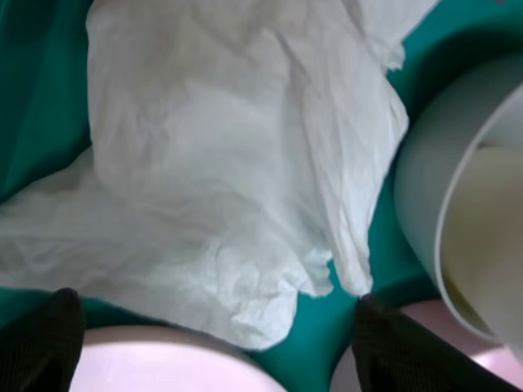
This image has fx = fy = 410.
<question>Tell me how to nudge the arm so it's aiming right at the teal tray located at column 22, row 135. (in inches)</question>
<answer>left by 2.8 inches, up by 0.7 inches</answer>
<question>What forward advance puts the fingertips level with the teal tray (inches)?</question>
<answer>about 2.7 inches</answer>
